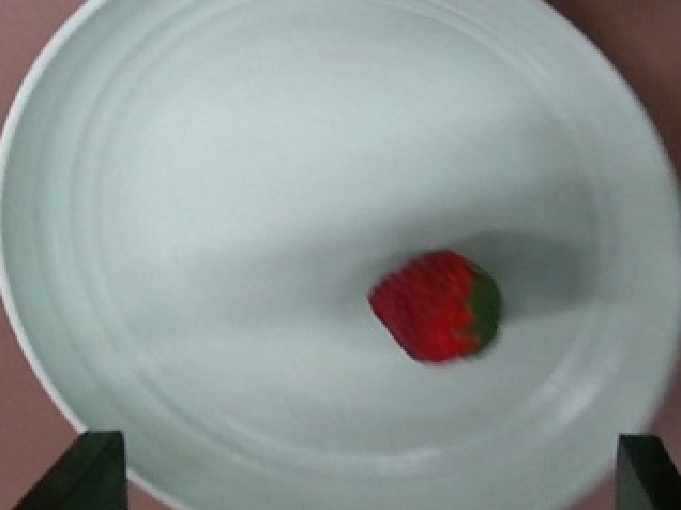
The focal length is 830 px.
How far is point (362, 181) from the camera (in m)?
0.245
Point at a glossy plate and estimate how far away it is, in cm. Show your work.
Location: (161, 172)
Edge pixels: (90, 0), (594, 487)
Apparent span = √((594 − 90)² + (487 − 0)²) = 701 px
True span ≈ 19.5 cm
Depth = focal length × true span ÷ apparent span = 830 × 19.5 ÷ 701 = 23.1 cm
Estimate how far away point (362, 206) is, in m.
0.248
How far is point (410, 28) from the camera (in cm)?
22.8
